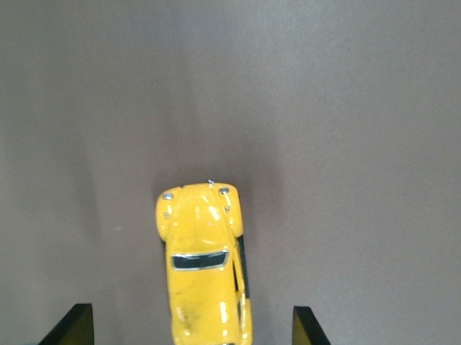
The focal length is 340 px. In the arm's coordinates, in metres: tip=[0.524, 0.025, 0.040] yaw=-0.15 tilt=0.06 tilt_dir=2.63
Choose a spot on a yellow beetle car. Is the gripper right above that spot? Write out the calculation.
Yellow beetle car: pixel (203, 270)
Going straight down, the gripper lands at: (198, 301)
Offset right in the image ≈ 0.003 m
Offset up in the image ≈ 0.017 m
Image right, in the arm's axes = (cos(yaw), sin(yaw)) = (cos(-0.15), sin(-0.15)) = (0.989, -0.149)
Image up, in the arm's axes = (-sin(yaw), cos(yaw)) = (0.149, 0.989)
Move = offset right × image right + offset up × image up = 0.003 × (0.989, -0.149) + 0.017 × (0.149, 0.989) = (0.005, 0.016) m
Target = tip + move = (0.524, 0.025) + (0.005, 0.016) = (0.529, 0.041) m
Length of the move = √(0.005² + 0.016²) = 0.017 m
Lined up (within 0.02 m)? 0.017 < 0.02, so yes
